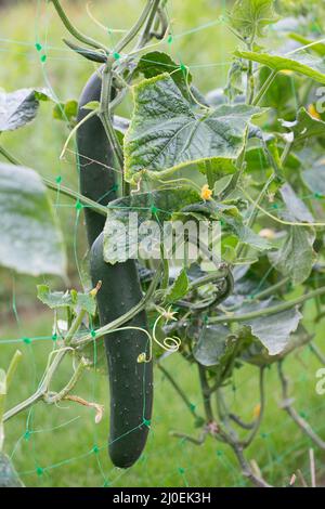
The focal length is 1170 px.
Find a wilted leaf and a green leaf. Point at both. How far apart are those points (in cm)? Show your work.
Wilted leaf: pixel (141, 221), depth: about 137.0 cm
Green leaf: pixel (179, 130), depth: about 131.2 cm
Offset across the image: about 10.9 cm
Depth offset = 137.0 - 131.2 = 5.8 cm
Straight-line distance = sqrt(offset across the image^2 + depth offset^2) = sqrt(10.9^2 + 5.8^2) = 12.3 cm
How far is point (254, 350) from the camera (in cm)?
176.1
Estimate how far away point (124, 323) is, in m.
1.42
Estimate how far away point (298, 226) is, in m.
1.58
